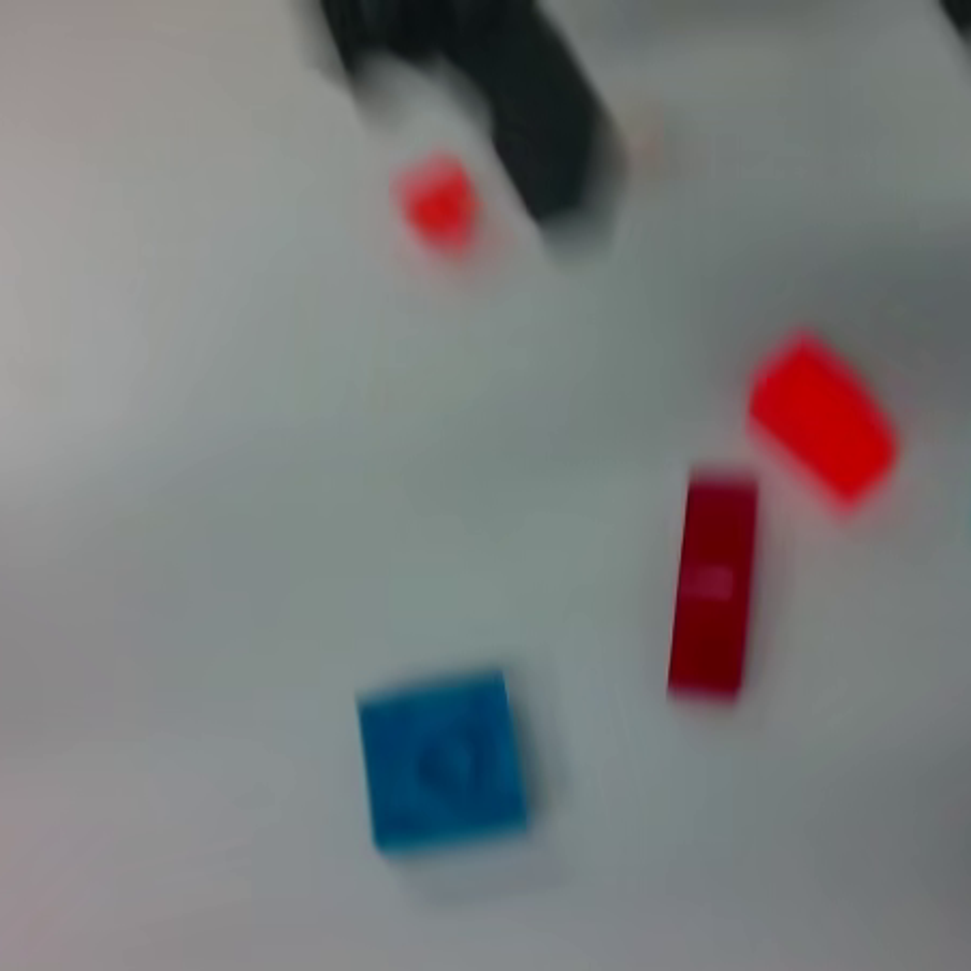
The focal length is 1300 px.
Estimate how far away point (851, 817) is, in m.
0.255
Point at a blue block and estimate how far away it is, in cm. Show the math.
Location: (445, 757)
Endpoints: (429, 683), (456, 846)
Size in the image = √((456 − 429)² + (846 − 683)²) = 165 px
Actual size ≈ 3.2 cm
Distance from the camera = focal length × actual size ÷ size in the image = 1300 × 3.2 ÷ 165 = 25.2 cm
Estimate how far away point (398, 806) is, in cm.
25.3
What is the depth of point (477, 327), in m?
0.300
